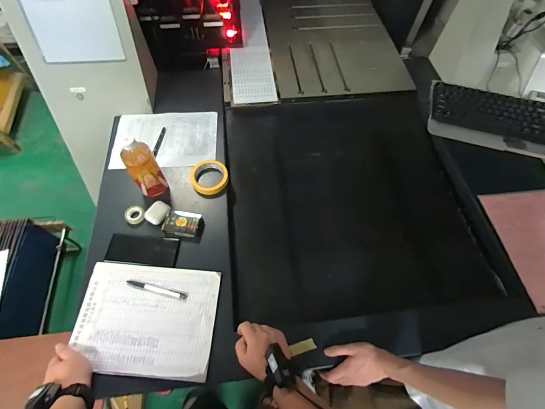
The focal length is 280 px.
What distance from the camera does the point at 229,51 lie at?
1.025m

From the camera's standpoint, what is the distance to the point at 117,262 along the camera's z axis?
26.04 inches

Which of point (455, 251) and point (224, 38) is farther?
point (224, 38)

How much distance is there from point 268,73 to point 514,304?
0.950 metres

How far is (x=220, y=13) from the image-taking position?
38.13 inches

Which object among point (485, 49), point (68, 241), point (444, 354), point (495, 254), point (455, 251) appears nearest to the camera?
point (444, 354)

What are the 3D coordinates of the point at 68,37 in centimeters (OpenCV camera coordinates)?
(-56.6, -46.3, 79.0)

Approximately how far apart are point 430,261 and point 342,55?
0.758m

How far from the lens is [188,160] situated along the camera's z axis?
2.700 feet

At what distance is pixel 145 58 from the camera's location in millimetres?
839

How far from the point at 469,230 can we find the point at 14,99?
2.527 meters

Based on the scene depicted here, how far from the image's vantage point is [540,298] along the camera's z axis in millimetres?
635

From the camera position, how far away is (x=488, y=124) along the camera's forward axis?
2.404ft

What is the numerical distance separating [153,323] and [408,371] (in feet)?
1.637

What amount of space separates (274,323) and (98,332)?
368mm

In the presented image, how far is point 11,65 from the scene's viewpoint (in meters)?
1.859

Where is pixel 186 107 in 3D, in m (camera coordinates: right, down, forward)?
(-0.278, -0.312, 0.916)

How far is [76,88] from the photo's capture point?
828mm

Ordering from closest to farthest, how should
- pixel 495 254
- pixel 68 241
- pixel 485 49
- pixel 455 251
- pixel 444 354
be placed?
pixel 444 354 < pixel 495 254 < pixel 455 251 < pixel 485 49 < pixel 68 241

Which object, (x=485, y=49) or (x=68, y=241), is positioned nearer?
(x=485, y=49)

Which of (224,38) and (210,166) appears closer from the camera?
(210,166)

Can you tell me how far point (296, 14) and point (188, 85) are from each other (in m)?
0.535

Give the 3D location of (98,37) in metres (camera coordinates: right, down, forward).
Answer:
(-0.508, -0.489, 0.833)
